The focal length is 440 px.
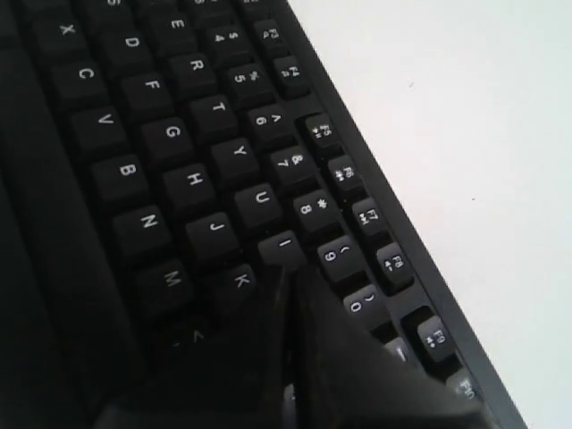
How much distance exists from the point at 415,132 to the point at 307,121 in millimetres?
79

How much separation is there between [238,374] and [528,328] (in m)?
0.184

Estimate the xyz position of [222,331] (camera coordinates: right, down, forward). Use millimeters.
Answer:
(-11, 25, 81)

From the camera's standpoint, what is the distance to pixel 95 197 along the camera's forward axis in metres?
0.137

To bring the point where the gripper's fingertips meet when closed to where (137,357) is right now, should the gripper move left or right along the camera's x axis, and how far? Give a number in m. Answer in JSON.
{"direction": "left", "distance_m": 0.043}

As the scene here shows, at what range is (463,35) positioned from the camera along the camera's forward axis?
271 mm

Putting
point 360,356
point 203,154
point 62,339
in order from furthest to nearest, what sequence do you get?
point 203,154 → point 62,339 → point 360,356

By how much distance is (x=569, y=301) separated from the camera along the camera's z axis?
0.714ft

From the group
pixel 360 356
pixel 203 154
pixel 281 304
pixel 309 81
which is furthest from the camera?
pixel 309 81

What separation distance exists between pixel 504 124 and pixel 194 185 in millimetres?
190

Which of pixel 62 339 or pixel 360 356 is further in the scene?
pixel 62 339

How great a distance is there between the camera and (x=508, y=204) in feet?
0.747

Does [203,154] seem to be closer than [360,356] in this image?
No

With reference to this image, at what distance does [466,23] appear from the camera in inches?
10.90

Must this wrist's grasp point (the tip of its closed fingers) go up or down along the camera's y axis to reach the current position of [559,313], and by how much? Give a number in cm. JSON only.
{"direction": "down", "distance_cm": 2.2}

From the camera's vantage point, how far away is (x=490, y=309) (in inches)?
7.81

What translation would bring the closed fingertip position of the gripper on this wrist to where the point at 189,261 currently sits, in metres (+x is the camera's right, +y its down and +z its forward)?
(-0.032, -0.013, 0.018)

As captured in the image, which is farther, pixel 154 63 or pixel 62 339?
pixel 154 63

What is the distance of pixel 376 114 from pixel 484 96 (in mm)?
78

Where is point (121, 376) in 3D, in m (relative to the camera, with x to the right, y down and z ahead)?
(-0.044, 0.049, 0.120)

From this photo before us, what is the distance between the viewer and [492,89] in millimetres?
260

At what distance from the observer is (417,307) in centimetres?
16.1

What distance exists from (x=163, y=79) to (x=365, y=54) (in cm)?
12.0

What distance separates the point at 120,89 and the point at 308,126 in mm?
69

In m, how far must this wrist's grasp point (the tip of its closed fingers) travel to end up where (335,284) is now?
0.035

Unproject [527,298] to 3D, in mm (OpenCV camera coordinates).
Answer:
(114, 48, 208)

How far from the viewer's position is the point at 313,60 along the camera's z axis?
18.9 cm
